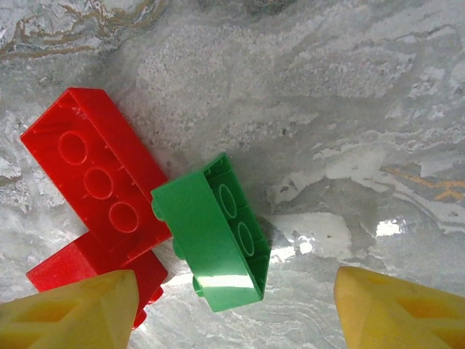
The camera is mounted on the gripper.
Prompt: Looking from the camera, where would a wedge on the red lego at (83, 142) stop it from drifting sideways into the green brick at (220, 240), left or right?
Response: right

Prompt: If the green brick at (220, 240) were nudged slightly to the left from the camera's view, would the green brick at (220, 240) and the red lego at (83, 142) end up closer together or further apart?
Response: closer together

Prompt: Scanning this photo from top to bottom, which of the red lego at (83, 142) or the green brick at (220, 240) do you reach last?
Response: the green brick

